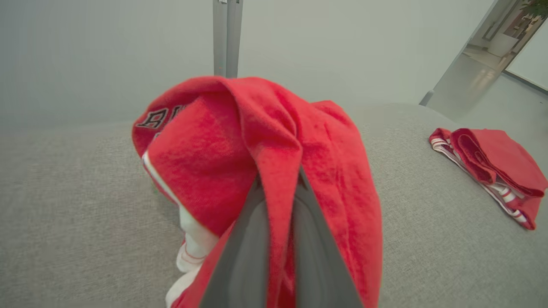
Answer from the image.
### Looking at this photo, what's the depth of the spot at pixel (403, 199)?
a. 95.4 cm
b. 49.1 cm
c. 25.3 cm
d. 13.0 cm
c

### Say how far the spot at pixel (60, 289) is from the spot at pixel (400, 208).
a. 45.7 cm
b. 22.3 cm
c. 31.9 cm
c

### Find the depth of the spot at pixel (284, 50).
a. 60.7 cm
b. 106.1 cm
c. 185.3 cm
a

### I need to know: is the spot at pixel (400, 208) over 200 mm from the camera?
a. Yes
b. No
a

